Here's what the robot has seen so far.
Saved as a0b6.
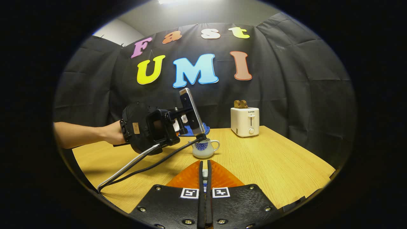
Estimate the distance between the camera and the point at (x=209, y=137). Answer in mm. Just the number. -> 553
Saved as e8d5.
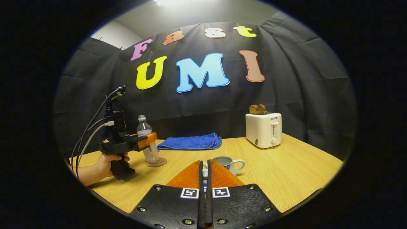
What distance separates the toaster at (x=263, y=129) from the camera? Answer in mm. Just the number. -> 361
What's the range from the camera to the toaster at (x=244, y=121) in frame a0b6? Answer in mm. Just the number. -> 478
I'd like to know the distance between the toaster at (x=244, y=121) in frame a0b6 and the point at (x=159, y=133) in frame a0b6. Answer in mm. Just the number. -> 419
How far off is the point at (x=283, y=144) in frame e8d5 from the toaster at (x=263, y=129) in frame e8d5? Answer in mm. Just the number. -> 162
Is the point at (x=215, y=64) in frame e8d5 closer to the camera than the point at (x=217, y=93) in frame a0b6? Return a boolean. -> True
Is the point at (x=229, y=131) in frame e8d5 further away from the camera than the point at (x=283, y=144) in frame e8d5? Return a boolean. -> True
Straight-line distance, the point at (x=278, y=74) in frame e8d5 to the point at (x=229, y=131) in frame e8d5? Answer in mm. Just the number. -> 612
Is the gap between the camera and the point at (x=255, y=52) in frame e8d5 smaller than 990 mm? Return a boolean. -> True
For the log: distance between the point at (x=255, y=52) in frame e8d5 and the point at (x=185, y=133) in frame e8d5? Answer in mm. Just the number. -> 888
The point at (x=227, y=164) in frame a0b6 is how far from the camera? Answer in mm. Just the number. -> 271
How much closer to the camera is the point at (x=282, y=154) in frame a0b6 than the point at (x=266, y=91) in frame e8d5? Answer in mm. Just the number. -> 325
